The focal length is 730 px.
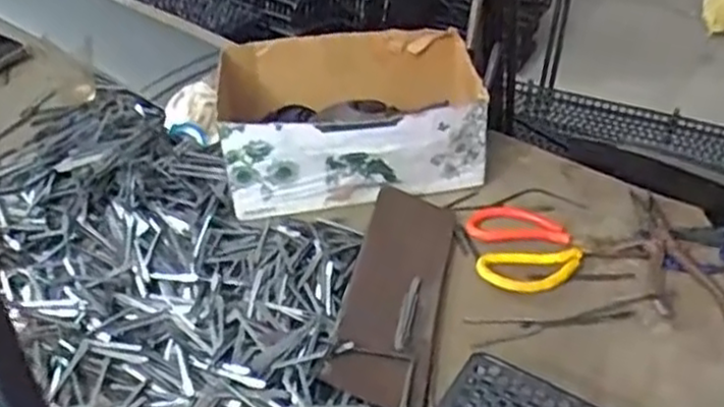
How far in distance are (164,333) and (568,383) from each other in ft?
1.148

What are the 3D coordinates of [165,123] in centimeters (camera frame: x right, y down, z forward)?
(-24.4, -9.9, 90.9)

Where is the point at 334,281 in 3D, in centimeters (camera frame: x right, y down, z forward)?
(-2.6, 7.4, 69.5)

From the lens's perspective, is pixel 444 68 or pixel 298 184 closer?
pixel 298 184

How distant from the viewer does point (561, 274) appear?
2.288ft

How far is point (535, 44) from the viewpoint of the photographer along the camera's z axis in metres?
2.353

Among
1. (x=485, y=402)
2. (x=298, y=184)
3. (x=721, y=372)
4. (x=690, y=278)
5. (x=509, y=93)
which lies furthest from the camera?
(x=509, y=93)

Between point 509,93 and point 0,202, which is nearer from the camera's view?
point 0,202

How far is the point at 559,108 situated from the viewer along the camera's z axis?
1.138 meters

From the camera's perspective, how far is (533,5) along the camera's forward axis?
2.222 metres

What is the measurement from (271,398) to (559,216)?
0.377 m

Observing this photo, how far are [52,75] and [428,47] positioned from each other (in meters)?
0.513

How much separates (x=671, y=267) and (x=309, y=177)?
1.216 feet

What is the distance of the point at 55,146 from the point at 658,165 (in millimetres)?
688

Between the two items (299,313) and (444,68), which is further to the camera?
(444,68)

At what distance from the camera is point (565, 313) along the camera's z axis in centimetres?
66.3

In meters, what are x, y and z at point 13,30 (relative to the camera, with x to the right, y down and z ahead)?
(-0.515, -0.257, 1.082)

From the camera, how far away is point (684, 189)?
78.1 cm

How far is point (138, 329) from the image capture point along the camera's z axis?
0.647 meters

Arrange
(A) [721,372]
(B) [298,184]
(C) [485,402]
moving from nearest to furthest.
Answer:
1. (C) [485,402]
2. (A) [721,372]
3. (B) [298,184]

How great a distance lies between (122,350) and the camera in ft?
2.066

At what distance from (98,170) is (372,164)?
0.318 metres

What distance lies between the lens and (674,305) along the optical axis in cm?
66.1
